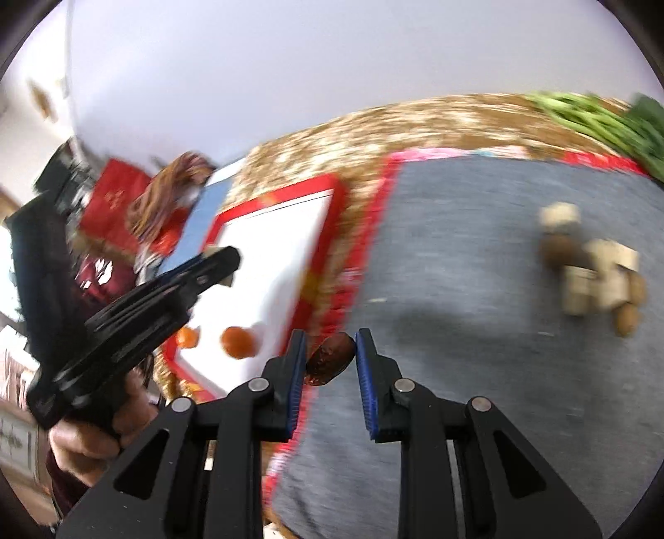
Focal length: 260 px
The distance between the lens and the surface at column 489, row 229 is 6.2 in.
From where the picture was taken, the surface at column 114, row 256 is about 24.5 in away.
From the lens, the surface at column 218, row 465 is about 1.7 in away.
